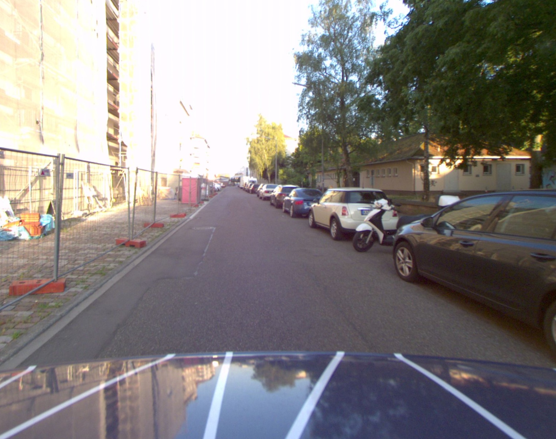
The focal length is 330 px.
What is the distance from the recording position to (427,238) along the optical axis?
15.5ft

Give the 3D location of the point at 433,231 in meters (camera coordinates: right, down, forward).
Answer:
(1.96, 0.13, 4.68)

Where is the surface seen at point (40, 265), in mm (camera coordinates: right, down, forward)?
(-4911, 956, 6216)

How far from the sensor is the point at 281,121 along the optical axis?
74.9 meters

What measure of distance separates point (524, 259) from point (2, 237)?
33.2ft

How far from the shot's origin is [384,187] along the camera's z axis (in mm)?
34072

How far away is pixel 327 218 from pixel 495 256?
6.02 m

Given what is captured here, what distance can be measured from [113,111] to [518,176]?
1248 inches

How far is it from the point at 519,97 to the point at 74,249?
12.0 m

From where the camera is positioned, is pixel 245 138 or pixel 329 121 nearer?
pixel 329 121

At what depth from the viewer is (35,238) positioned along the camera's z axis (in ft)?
26.1

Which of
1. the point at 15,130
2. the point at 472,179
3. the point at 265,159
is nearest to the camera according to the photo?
the point at 15,130

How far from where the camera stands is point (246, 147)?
73.8 meters

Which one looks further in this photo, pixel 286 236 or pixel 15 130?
pixel 15 130

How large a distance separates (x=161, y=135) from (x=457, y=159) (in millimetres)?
27356

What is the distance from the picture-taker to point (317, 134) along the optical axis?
25980 millimetres

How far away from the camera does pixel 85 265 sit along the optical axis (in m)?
6.46

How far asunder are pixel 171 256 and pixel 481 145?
1222 cm

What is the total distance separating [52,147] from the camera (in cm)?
1428

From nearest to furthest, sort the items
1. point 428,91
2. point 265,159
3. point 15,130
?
point 428,91, point 15,130, point 265,159

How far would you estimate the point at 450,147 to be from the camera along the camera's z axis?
13813 mm

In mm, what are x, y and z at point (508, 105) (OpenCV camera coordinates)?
(5893, -3016, 9335)

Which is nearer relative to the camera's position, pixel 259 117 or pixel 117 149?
pixel 117 149
